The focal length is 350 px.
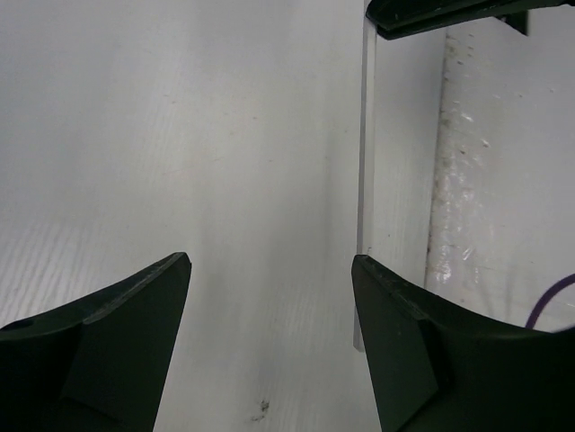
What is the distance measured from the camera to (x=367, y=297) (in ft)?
0.412

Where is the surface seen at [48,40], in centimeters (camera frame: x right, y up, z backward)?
(-17.5, 13.5, -25.8)

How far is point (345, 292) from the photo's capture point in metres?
0.306

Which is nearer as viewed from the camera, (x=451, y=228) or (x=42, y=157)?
(x=42, y=157)

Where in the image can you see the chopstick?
(364, 170)

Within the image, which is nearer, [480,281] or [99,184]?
[99,184]

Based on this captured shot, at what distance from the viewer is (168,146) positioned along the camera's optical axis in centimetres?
27.5

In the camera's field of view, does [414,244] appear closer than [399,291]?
No

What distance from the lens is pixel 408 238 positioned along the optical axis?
1.104ft

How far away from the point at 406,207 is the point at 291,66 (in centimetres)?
17.3

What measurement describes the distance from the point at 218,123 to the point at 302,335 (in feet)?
0.614

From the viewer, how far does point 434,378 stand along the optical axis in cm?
7.0

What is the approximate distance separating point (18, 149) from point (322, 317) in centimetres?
25.9

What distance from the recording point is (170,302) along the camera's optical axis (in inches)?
4.94

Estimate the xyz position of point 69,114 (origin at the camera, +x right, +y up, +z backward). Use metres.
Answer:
(-0.157, 0.078, -0.255)

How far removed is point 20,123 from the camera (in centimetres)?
24.4

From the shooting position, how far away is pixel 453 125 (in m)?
0.379

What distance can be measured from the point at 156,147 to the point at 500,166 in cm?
36.5
